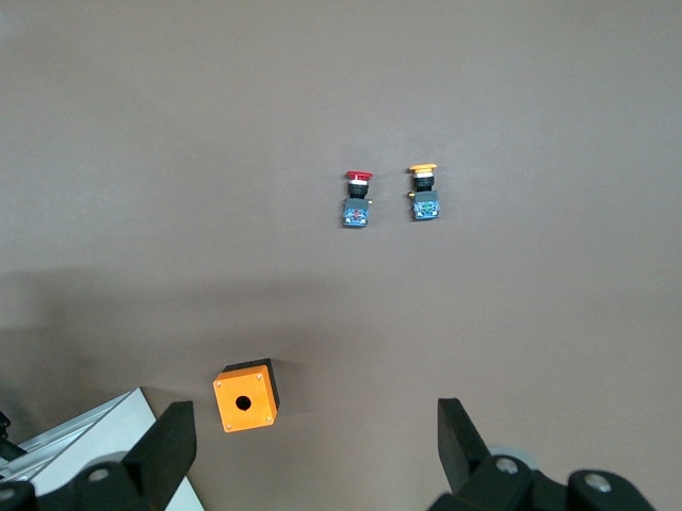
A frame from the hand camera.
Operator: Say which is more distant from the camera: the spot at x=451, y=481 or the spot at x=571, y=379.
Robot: The spot at x=571, y=379 is farther.
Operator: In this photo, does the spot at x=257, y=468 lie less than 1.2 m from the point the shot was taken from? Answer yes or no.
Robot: yes
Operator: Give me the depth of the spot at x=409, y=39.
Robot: About 0.581 m from the camera.
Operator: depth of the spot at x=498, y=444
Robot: The depth is 0.646 m.
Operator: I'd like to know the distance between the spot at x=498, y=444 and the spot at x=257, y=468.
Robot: Close to 0.384 m.
